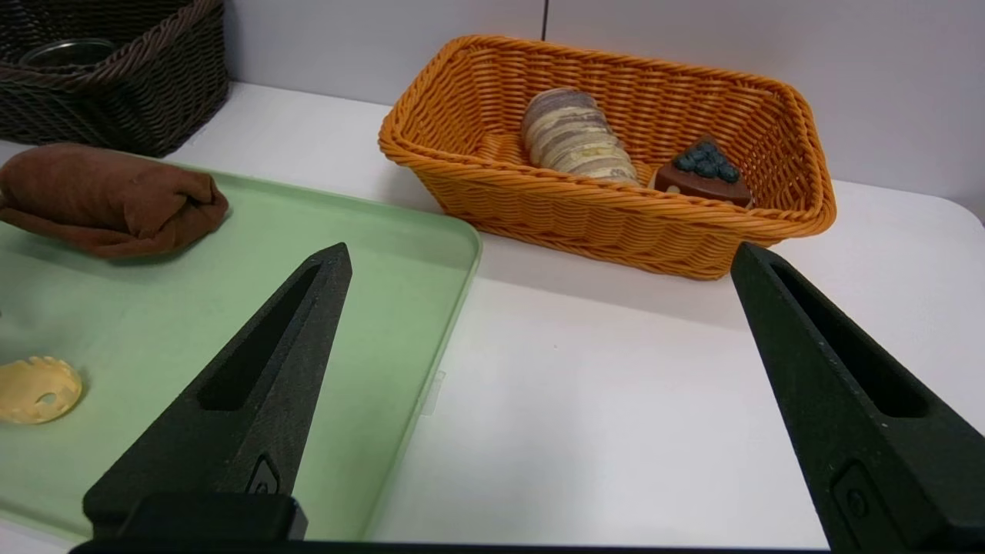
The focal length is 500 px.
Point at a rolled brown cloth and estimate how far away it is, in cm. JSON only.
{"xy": [108, 195], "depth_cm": 33.0}
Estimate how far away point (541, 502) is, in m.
0.26
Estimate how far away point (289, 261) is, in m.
0.37
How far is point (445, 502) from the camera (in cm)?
26.2
